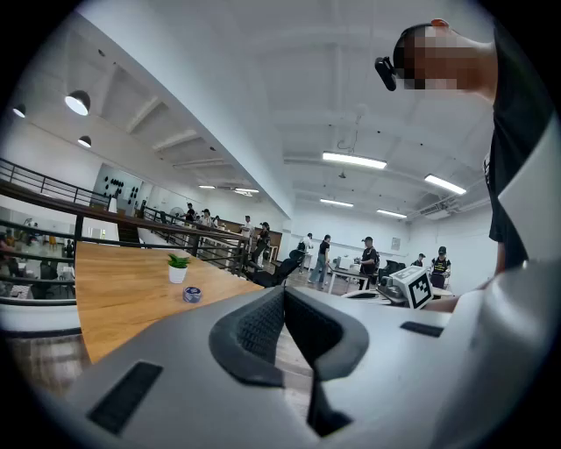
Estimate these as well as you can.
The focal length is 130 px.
**Question:** Depth of point x=364, y=211 minus depth of point x=219, y=157?
A) 0.84 meters
B) 0.49 meters
**Answer:** A

**Question:** Depth of point x=303, y=144 minus depth of point x=166, y=229?
A) 1.13 meters
B) 0.65 meters
C) 1.99 meters
D) 0.37 meters
**Answer:** C

**Question:** Depth of point x=310, y=215 minus depth of point x=273, y=168?
A) 18.61 meters
B) 9.76 meters
C) 2.68 meters
D) 5.12 meters
**Answer:** C

**Question:** Tell me the distance between point x=364, y=211 and point x=219, y=157.
A) 6.39 meters
B) 3.09 meters
**Answer:** A

**Question:** I want to know how far point x=273, y=167 is from the camera.
A) 5.55 meters
B) 1.86 meters
C) 3.21 meters
**Answer:** C

